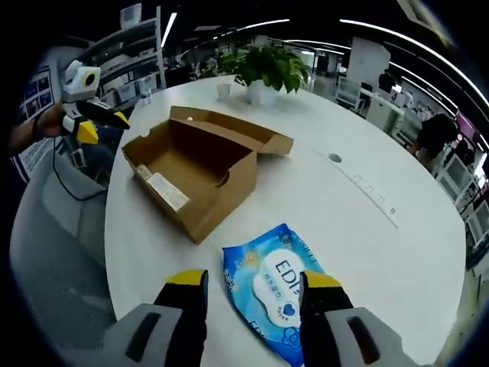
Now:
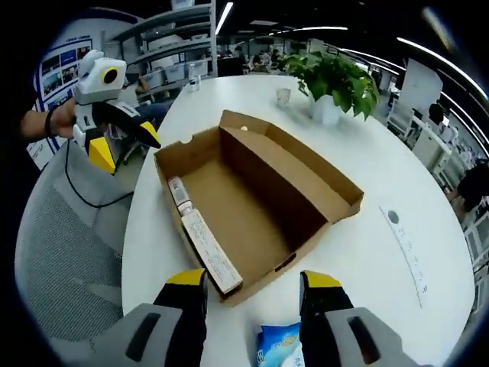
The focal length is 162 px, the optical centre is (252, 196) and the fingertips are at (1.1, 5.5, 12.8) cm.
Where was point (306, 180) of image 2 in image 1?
[241, 139]
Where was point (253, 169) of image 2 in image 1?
[198, 145]
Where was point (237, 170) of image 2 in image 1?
[187, 152]
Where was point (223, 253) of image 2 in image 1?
[179, 191]
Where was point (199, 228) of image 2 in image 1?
[160, 181]
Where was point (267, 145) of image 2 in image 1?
[210, 126]
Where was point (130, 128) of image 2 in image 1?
[105, 118]
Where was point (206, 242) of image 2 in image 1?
[166, 188]
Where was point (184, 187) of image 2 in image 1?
[148, 168]
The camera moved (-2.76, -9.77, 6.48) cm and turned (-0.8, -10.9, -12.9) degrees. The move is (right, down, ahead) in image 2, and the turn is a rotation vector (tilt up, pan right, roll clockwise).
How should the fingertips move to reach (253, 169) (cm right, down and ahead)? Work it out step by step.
Match in image 1: (198, 145)
Lens distortion: too large to triangulate
Depth by eye ~ 28.6 cm
Right of the camera = (x - centre x) * depth / focal length = (253 - 252) * 28.6 / 162 = 0.2 cm
Down from the camera = (y - centre y) * depth / focal length = (169 - 196) * 28.6 / 162 = -4.8 cm
From the fingertips = (right, down, depth) - fingertips = (0.2, -4.8, 28.6) - (1.1, 5.5, 12.8) = (-0.9, -10.3, 15.8) cm
Between the fingers? no
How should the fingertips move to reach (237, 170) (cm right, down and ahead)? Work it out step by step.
Match in image 1: (187, 152)
Lens distortion: too large to triangulate
Depth by eye ~ 34.5 cm
Right of the camera = (x - centre x) * depth / focal length = (237 - 252) * 34.5 / 162 = -3.2 cm
Down from the camera = (y - centre y) * depth / focal length = (170 - 196) * 34.5 / 162 = -5.5 cm
From the fingertips = (right, down, depth) - fingertips = (-3.2, -5.5, 34.5) - (1.1, 5.5, 12.8) = (-4.3, -11.0, 21.7) cm
Between the fingers? no
